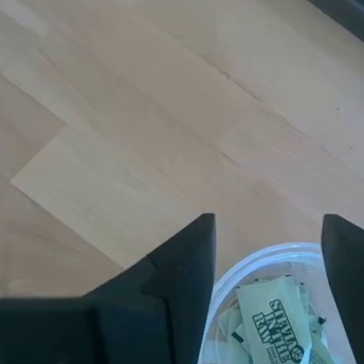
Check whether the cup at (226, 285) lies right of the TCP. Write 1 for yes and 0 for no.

0

